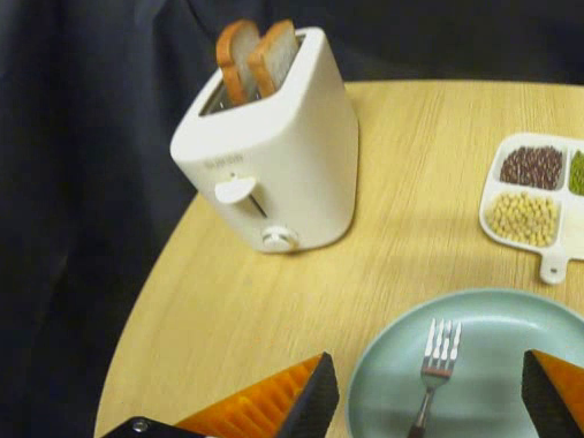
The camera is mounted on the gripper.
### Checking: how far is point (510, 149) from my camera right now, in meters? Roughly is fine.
0.36 m.

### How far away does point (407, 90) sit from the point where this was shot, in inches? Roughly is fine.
21 in.

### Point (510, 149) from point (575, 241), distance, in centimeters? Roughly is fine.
16 cm.

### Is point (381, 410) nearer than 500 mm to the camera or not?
Yes.

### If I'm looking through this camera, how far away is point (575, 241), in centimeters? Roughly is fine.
26 cm.

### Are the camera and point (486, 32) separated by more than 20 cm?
Yes.

